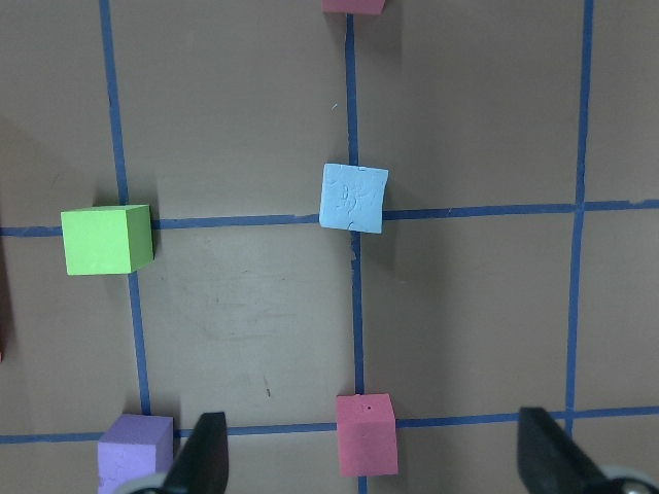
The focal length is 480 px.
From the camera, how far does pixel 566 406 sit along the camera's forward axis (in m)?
0.539

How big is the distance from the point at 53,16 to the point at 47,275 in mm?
263

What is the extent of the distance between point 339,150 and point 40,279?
0.348 m

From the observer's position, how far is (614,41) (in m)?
0.480

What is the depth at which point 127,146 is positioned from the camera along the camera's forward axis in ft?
1.610

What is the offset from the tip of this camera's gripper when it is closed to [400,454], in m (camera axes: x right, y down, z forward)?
(0.065, 0.178, 0.386)

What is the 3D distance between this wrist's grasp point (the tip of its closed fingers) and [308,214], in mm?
358

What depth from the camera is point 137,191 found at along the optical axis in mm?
498

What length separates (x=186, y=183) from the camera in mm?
498

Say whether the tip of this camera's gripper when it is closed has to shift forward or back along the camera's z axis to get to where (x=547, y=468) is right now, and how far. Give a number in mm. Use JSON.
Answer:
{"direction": "back", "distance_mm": 36}

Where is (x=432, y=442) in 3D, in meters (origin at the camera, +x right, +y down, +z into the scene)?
(0.115, 0.220, 0.545)

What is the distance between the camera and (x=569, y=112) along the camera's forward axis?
1.609ft

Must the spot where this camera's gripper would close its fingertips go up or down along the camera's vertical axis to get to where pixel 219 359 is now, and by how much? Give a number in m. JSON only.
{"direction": "down", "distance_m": 0.065}

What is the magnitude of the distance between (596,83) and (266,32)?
0.339m

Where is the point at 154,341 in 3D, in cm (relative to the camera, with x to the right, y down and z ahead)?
(-19.4, 10.1, 52.4)

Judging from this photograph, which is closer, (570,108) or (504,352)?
(570,108)

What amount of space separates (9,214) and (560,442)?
0.555 metres

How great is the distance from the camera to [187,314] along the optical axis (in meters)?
0.520

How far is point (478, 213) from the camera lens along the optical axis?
19.92 inches

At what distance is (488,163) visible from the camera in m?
0.498

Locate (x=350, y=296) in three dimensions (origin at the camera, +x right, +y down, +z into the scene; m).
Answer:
(0.020, 0.052, 0.519)

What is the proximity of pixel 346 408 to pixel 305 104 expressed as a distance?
0.322 metres

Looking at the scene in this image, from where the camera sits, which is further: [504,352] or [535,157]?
[504,352]

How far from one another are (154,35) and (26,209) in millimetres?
225
